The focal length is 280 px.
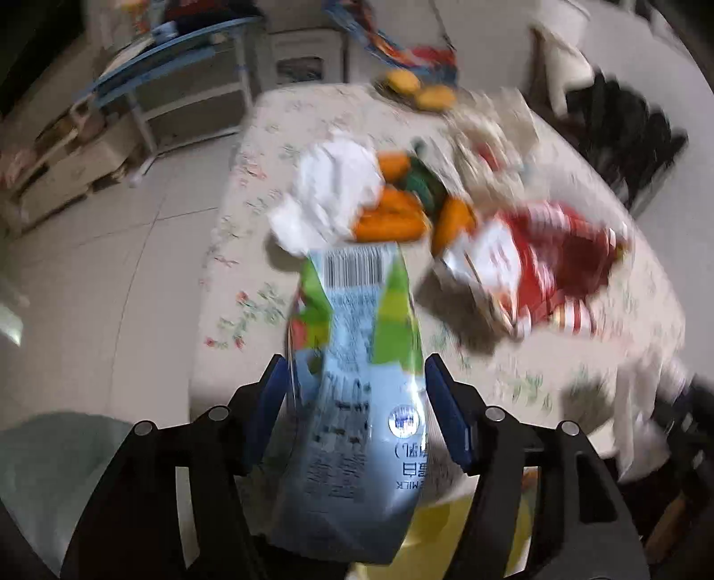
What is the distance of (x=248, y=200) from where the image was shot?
20.5cm

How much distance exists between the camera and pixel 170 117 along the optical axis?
1.01 meters

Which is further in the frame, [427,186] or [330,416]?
[427,186]

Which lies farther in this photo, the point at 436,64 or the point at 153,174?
the point at 153,174

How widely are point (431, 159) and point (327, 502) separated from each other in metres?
0.20

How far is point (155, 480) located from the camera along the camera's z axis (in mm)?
43

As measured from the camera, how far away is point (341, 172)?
176mm

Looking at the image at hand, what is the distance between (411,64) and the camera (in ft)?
2.72

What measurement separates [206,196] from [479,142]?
97.1 centimetres

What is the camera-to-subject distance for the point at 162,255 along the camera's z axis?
72.4 cm

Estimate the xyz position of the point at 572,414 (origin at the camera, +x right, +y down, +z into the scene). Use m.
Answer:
(0.138, 0.079, 0.120)

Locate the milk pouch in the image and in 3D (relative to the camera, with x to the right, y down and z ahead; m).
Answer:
(357,402), at (0.001, 0.040, 0.092)

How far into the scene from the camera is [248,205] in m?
0.20

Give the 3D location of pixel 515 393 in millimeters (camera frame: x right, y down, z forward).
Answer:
(93, 60, 131)

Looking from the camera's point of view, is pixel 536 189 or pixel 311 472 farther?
pixel 536 189

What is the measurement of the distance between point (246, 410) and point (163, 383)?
658 millimetres

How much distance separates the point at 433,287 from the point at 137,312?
0.83 m

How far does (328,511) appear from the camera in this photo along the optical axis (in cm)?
7.1
